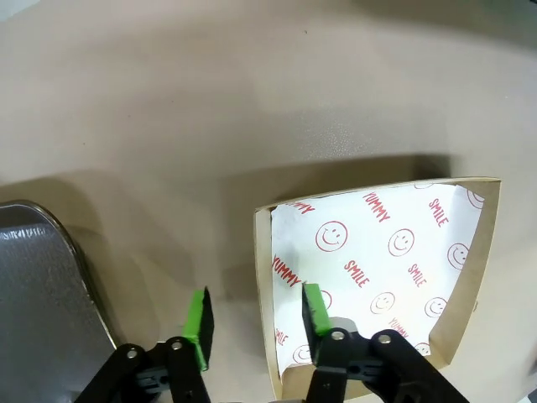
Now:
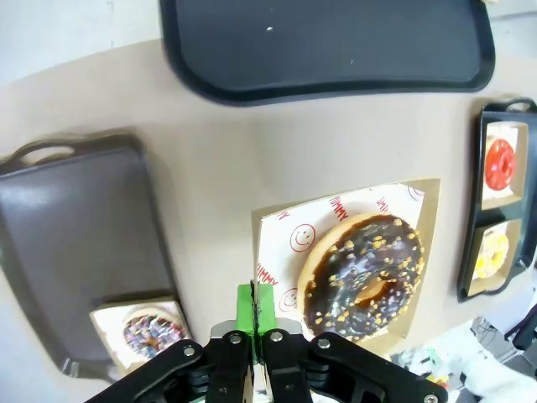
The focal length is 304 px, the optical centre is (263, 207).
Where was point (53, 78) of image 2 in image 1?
out of view
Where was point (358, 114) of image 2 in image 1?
[511, 158]
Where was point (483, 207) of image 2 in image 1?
out of view
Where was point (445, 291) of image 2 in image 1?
[525, 373]
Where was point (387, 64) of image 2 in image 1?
out of view
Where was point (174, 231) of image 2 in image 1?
hidden
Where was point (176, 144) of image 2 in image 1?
[151, 221]
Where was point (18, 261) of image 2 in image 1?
out of view
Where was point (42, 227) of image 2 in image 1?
out of view
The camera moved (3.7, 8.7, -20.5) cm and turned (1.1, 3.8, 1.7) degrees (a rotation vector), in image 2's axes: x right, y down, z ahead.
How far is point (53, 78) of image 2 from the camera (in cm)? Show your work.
In image 1: out of view, so can't triangulate
Depth by eye: about 29.3 cm
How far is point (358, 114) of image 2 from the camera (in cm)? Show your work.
In image 1: (511, 158)
Lens distortion: too large to triangulate
Depth by eye: about 38.0 cm
